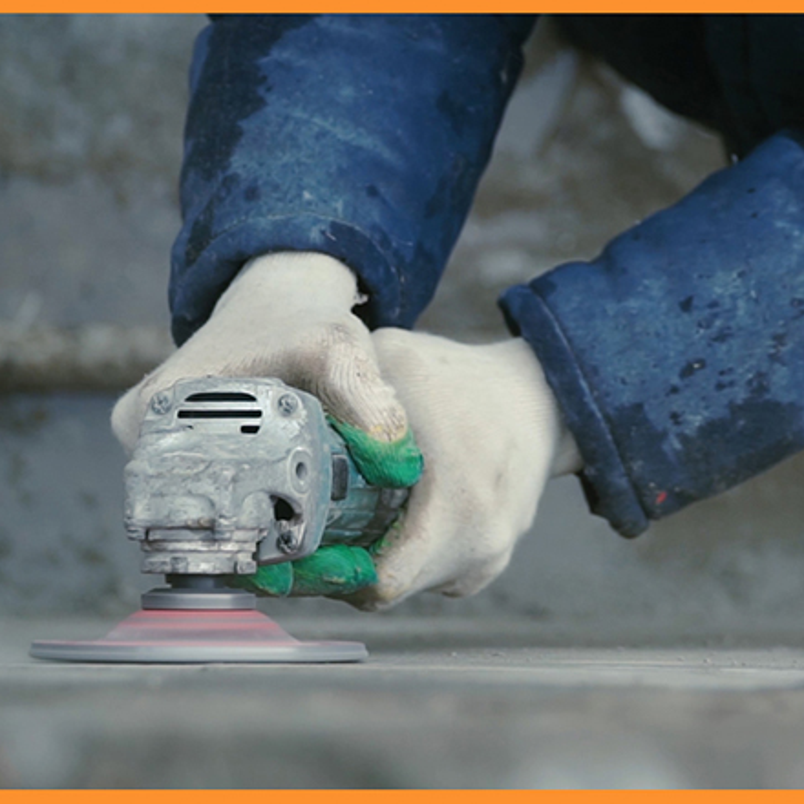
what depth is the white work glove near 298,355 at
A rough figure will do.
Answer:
80 cm.
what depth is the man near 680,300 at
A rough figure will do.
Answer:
85 cm.
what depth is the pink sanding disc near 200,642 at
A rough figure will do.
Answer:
73 cm.
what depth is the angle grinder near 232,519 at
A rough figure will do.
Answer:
73 cm.
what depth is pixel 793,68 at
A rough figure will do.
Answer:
102 cm.
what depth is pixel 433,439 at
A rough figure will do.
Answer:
83 cm.
